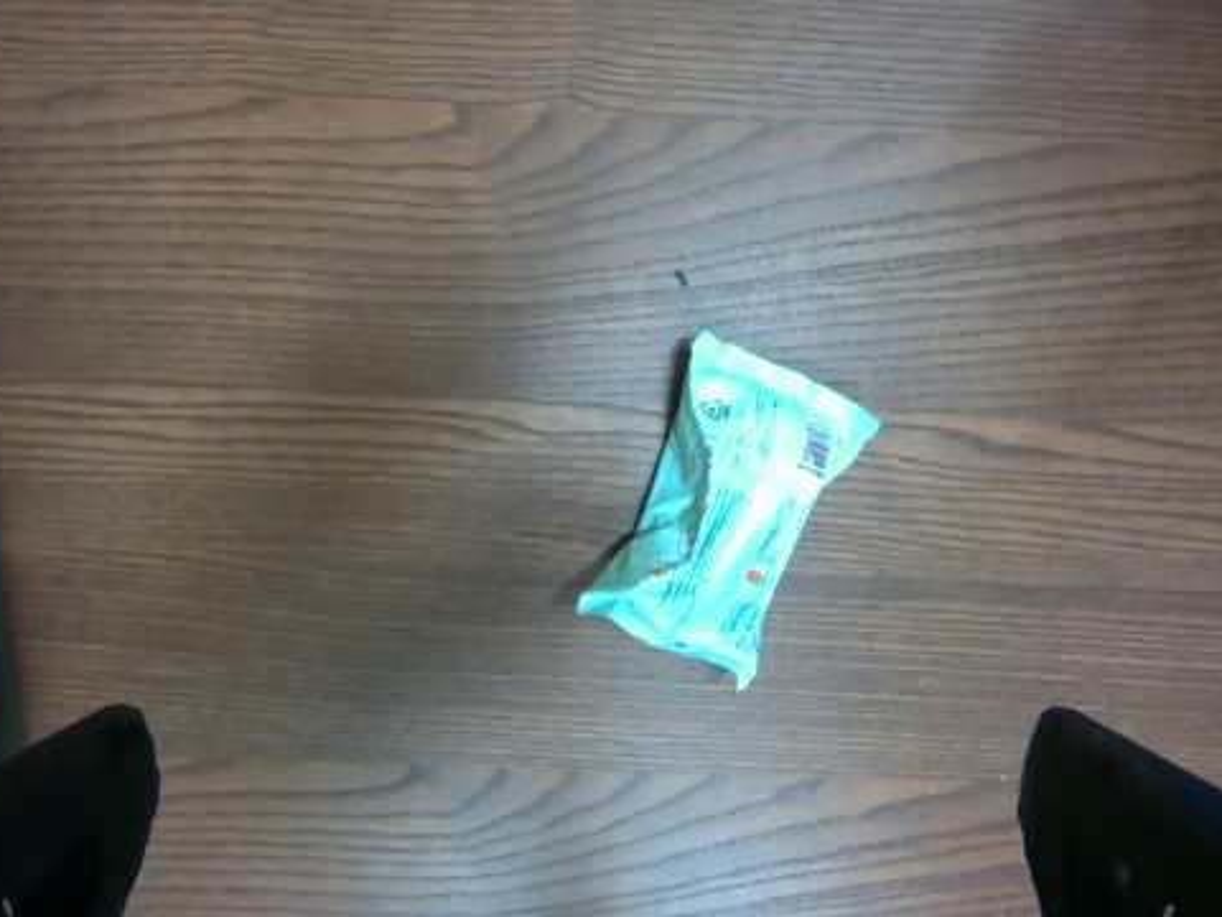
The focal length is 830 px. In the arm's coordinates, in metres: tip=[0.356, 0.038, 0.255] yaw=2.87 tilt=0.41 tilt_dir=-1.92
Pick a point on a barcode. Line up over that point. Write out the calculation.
Barcode: at (818, 434)
Where the gripper would land: (553, 508)
Offset right in the image ≈ 0.105 m
Offset up in the image ≈ 0.033 m
Image right, in the arm's axes = (cos(yaw), sin(yaw)) = (cos(2.87), sin(2.87)) = (-0.963, 0.268)
Image up, in the arm's axes = (-sin(yaw), cos(yaw)) = (-0.268, -0.963)
Move = offset right × image right + offset up × image up = 0.105 × (-0.963, 0.268) + 0.033 × (-0.268, -0.963) = (-0.110, -0.004) m
Target = tip + move = (0.356, 0.038) + (-0.110, -0.004) = (0.246, 0.034) m
Length of the move = √((-0.110)² + (-0.004)²) = 0.110 m
Lined up before the move (within 0.02 m)? 0.110 ≥ 0.02, so no
